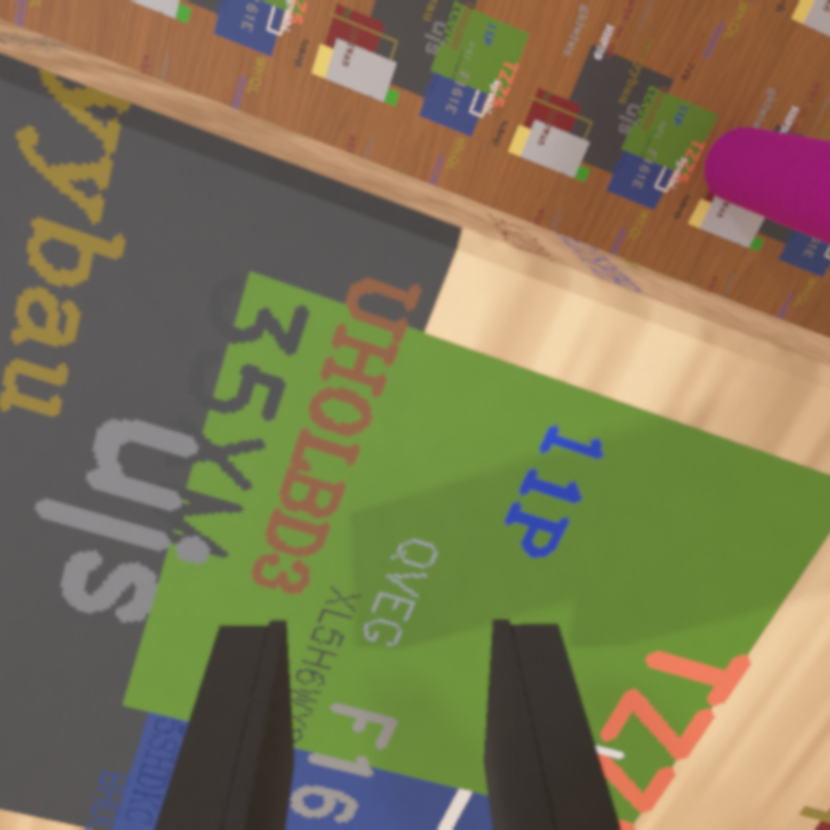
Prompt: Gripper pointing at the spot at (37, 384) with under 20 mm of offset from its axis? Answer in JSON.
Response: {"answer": false}

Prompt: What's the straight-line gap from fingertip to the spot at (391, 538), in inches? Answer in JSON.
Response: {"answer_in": 0.7}

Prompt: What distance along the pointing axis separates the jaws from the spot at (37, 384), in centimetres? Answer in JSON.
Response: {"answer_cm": 1.3}

